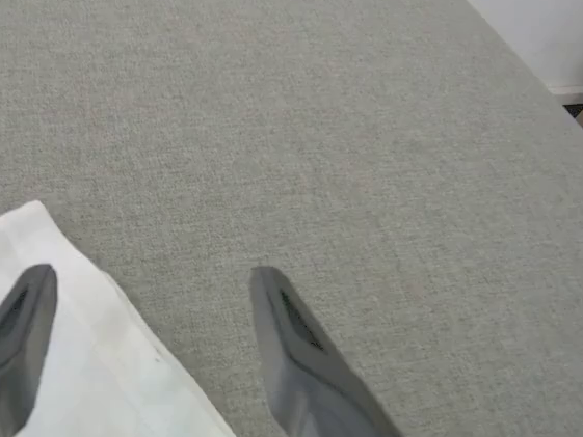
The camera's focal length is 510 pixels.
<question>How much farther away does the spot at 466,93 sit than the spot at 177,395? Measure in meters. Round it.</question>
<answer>0.16</answer>
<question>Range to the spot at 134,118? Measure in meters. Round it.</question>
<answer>0.23</answer>
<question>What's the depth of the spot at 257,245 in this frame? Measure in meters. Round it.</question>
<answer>0.21</answer>
